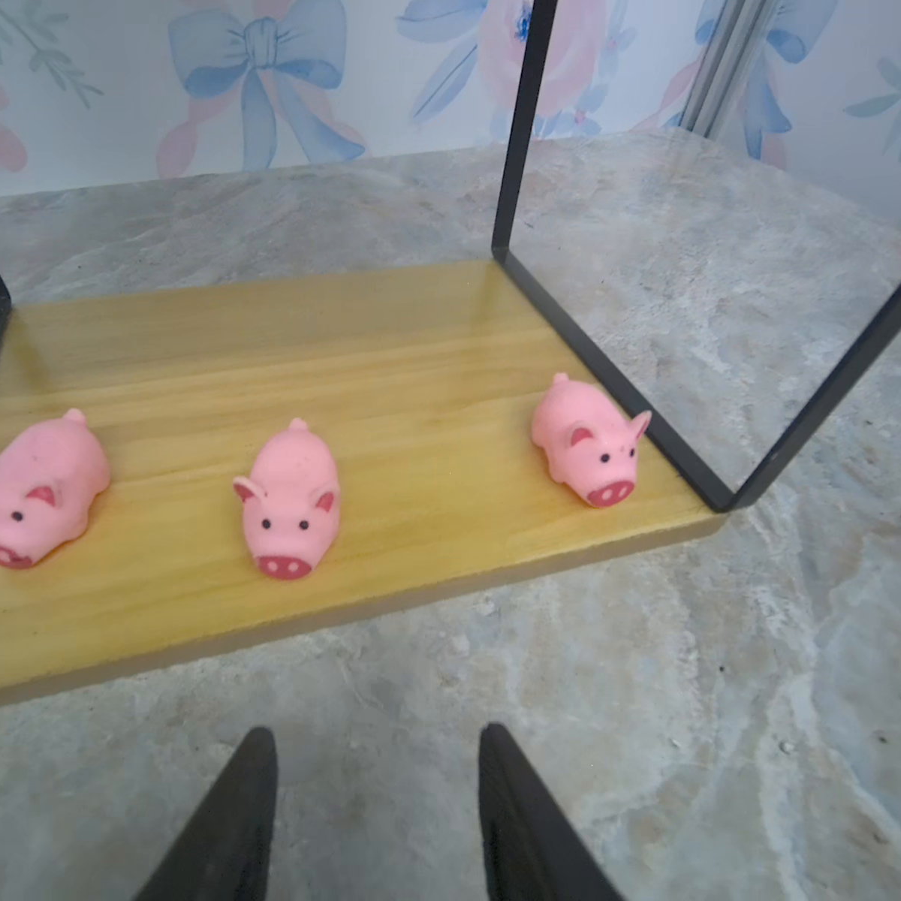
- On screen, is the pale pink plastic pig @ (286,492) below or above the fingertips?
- above
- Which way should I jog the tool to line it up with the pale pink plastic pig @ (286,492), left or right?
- left
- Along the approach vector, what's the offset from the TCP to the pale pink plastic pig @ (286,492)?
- 7.4 cm
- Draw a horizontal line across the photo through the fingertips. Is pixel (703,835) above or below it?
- below
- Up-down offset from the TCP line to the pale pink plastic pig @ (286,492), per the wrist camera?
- 1.0 cm up
